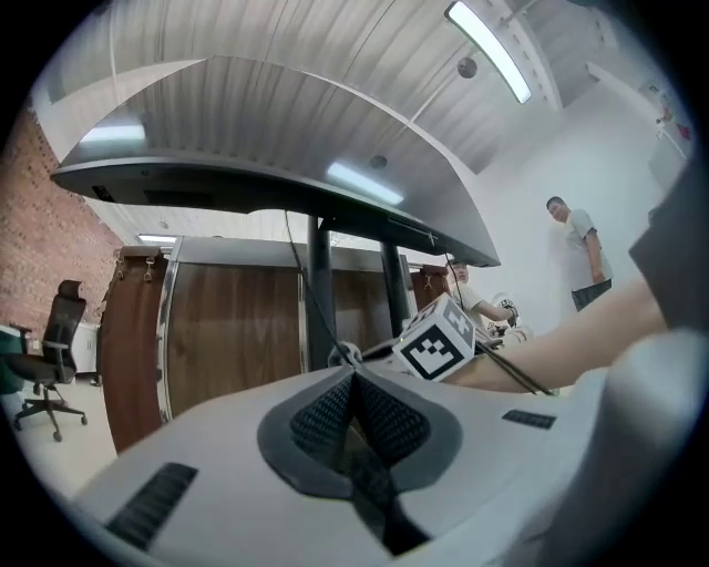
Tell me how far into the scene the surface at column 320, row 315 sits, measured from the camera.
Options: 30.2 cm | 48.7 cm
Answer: 30.2 cm
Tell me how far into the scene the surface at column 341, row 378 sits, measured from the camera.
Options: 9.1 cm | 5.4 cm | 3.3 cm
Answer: 9.1 cm
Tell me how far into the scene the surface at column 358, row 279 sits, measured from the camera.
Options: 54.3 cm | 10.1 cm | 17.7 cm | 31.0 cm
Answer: 54.3 cm
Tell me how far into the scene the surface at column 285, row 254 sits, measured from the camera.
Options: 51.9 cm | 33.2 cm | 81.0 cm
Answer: 51.9 cm
